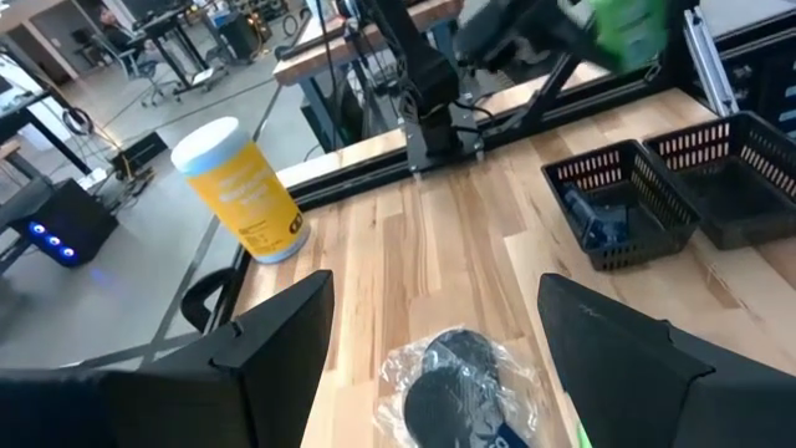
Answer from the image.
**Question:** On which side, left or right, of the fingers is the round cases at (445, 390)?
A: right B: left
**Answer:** A

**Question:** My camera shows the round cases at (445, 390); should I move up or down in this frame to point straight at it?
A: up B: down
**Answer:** B

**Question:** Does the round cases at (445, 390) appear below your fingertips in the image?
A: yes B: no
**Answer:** A

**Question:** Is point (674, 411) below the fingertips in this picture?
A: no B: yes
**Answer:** B

